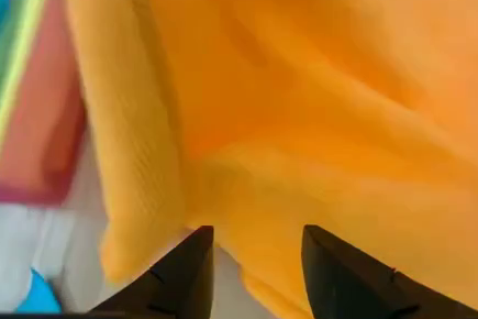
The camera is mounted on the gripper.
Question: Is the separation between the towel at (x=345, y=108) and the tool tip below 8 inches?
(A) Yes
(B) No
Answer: A

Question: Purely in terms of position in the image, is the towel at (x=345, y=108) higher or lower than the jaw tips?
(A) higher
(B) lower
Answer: A

